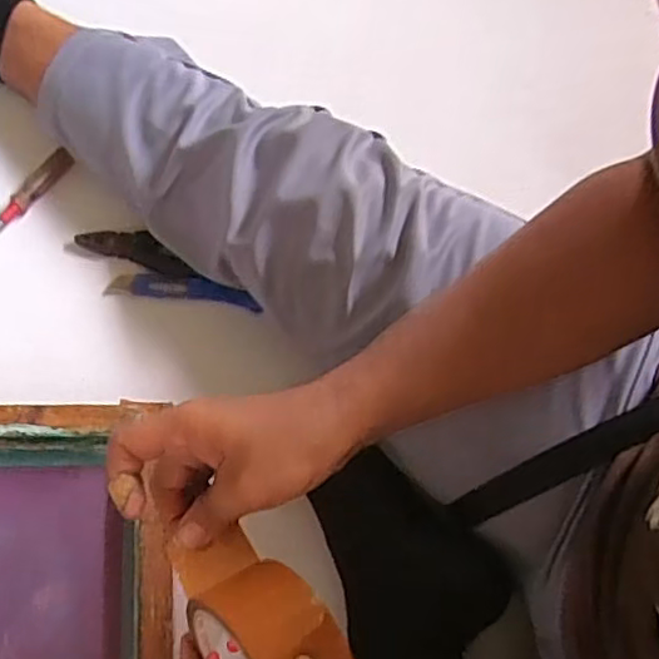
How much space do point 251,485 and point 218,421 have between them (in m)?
0.039

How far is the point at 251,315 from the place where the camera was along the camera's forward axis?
68.9cm

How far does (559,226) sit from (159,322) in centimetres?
38.2

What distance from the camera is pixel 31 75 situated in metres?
0.728

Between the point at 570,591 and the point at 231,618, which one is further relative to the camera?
the point at 570,591

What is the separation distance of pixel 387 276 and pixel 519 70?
44.0 cm

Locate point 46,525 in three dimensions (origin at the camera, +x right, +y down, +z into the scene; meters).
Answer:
(-0.250, 0.172, 0.594)

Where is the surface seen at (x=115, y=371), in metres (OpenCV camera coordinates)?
(-0.198, 0.039, 0.653)

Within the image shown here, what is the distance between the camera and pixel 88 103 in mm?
697

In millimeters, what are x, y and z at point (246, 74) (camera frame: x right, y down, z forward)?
(-157, -437, 1380)

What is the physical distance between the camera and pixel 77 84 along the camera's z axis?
27.41 inches

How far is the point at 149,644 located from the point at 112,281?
1.148ft

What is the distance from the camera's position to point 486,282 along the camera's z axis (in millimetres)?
421

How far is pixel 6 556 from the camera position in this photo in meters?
0.576

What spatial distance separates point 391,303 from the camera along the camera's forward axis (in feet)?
1.865

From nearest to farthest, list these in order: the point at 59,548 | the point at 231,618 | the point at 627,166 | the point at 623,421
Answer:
the point at 231,618 < the point at 627,166 < the point at 623,421 < the point at 59,548

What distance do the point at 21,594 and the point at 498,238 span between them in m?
0.484

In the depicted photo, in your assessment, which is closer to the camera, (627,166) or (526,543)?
(627,166)

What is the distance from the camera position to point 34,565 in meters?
0.579

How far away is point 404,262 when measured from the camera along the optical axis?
22.37 inches

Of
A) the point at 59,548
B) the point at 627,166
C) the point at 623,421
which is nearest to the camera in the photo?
the point at 627,166

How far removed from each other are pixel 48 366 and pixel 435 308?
400 millimetres

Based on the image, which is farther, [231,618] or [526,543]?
[526,543]
